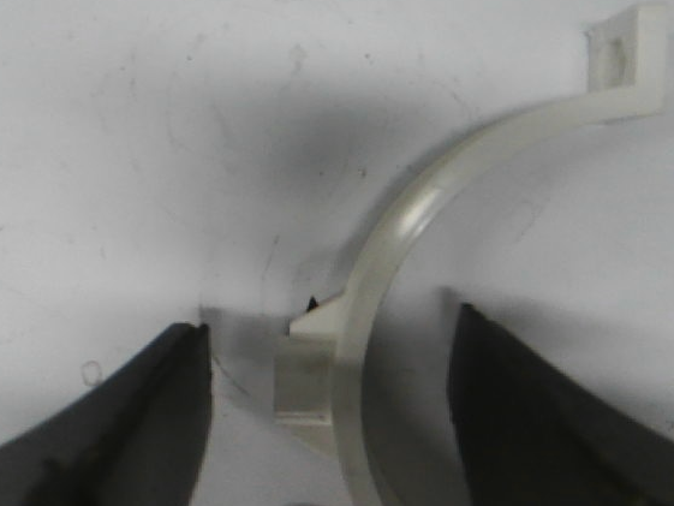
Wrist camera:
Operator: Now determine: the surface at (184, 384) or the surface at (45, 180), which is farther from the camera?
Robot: It's the surface at (45, 180).
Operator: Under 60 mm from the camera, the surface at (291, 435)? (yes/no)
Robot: no
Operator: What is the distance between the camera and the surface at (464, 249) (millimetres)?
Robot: The depth is 133 mm.
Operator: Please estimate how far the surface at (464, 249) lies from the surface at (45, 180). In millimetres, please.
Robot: Best guess: 95 mm.
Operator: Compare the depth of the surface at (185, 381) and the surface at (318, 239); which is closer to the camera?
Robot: Going with the surface at (185, 381).
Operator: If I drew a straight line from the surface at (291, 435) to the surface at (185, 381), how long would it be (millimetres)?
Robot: About 42 mm apart.
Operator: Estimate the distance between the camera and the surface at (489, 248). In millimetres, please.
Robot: That's 133 mm.
